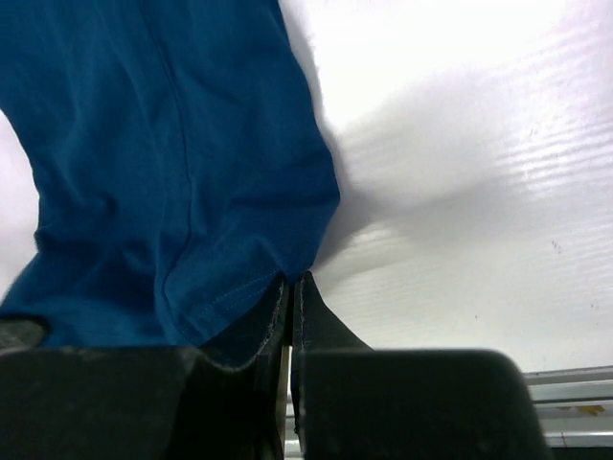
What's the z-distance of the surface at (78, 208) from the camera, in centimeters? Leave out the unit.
23.1
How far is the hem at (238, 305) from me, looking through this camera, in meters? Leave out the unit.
0.179
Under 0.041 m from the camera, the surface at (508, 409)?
yes
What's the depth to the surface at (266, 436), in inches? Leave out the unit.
2.6
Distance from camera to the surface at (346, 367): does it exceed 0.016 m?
yes
